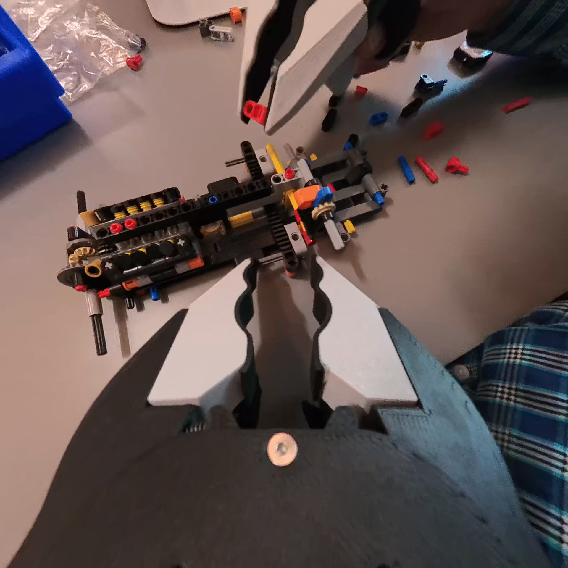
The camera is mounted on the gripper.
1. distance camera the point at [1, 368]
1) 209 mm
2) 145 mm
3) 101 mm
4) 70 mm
2
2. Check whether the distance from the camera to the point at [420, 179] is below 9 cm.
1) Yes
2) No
2
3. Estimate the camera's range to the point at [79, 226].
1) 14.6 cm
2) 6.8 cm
1
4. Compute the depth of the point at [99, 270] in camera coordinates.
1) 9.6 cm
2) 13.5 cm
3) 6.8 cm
2
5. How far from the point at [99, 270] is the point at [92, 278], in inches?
0.3 in
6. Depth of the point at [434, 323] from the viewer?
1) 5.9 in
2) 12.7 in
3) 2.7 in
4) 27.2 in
1
